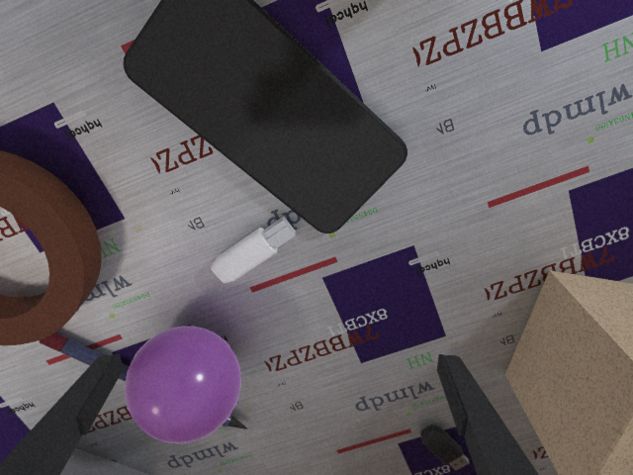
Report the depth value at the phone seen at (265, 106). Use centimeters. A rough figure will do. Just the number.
25
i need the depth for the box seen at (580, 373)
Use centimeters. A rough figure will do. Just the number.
25
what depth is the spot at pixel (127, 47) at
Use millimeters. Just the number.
242
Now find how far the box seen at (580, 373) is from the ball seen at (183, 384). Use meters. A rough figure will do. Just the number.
0.21
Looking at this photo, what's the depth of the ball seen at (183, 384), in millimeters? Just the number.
257
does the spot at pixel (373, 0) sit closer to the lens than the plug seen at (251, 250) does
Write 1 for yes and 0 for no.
1
